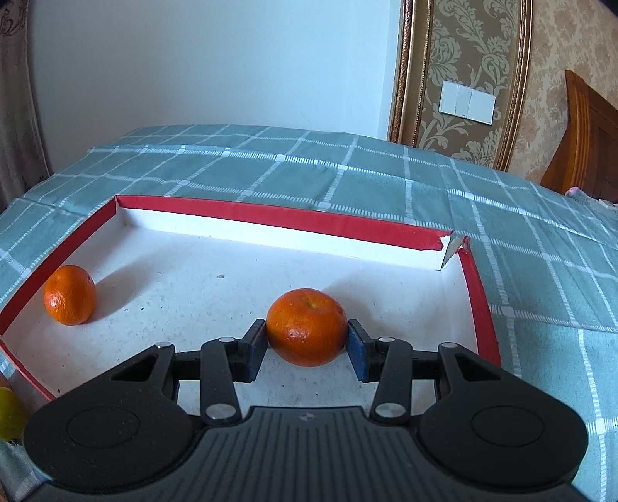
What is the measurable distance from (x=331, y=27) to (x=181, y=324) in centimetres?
76.8

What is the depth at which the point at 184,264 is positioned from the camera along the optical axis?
0.700 ft

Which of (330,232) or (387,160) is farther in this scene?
(387,160)

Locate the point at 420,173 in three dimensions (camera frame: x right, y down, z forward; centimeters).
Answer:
(16.7, -12.4, 38.7)

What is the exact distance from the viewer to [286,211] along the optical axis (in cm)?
22.4

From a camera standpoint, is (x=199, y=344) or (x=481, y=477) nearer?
(x=481, y=477)

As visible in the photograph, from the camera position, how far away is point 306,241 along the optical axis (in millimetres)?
228

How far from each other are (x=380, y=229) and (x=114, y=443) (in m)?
0.209

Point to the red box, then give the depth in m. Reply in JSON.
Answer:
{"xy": [270, 218], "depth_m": 0.227}

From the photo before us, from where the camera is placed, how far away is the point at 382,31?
22.41 inches

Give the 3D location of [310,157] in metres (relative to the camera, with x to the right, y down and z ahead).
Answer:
(0.006, -0.147, 0.406)

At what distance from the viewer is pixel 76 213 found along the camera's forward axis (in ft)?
0.918

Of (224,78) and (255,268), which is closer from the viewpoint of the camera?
(255,268)

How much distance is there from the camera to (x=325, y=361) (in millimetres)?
129

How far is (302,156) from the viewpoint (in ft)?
1.329

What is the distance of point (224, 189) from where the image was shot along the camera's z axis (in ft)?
1.060

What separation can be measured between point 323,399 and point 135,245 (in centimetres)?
20.7

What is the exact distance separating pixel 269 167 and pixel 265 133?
16.5 cm
